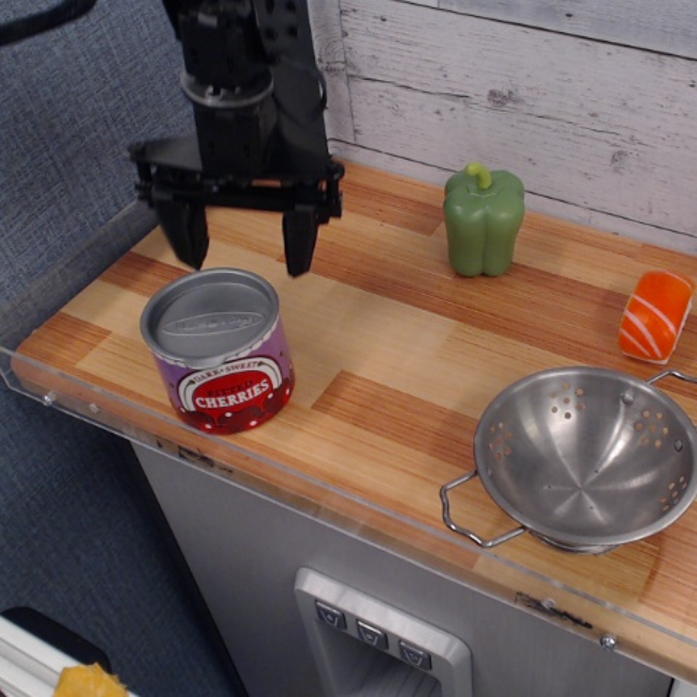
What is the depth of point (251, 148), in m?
0.41
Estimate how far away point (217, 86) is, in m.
0.39
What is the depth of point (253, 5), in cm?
35.3
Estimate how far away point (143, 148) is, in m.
0.43
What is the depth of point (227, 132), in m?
0.40
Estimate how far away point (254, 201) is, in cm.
44.1
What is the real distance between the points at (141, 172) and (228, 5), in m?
0.10
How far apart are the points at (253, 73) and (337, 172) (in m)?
0.06
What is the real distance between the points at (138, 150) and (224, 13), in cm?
9.3
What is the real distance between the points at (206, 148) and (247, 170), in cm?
2.1
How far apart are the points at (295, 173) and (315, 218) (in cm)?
2.6
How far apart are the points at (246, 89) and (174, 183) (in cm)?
7.5
